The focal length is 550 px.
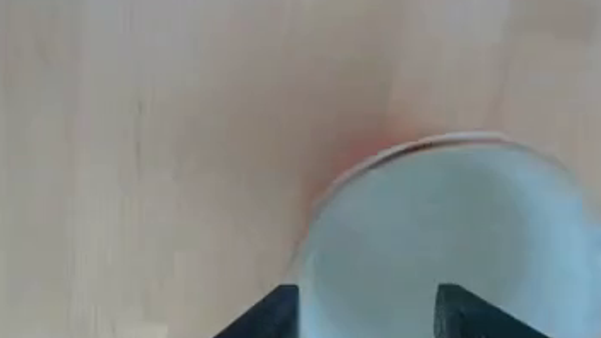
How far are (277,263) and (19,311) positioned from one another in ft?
0.435

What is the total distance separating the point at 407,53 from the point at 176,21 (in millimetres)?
106

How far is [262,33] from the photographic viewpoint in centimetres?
25.5

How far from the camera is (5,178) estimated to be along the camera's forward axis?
264mm

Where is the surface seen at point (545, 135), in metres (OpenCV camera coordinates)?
(0.120, -0.016, 0.269)

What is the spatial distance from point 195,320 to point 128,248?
50 mm

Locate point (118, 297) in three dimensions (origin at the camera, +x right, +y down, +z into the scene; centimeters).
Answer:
(-9.2, 6.5, 27.8)

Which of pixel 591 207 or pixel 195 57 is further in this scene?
pixel 591 207

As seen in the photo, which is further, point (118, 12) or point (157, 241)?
point (157, 241)

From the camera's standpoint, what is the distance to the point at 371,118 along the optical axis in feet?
0.868

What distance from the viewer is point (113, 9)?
0.251m

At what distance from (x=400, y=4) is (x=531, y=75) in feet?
0.236

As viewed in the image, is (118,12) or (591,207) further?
(591,207)

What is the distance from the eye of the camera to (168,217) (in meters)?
0.270

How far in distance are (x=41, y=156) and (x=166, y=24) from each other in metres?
0.085

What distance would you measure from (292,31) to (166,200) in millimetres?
100

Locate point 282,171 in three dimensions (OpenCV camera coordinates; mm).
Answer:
(-8, 2, 268)

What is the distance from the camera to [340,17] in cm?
25.5

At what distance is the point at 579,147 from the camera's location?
0.271m

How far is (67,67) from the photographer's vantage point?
0.255 metres

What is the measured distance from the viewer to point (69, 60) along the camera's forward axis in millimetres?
255
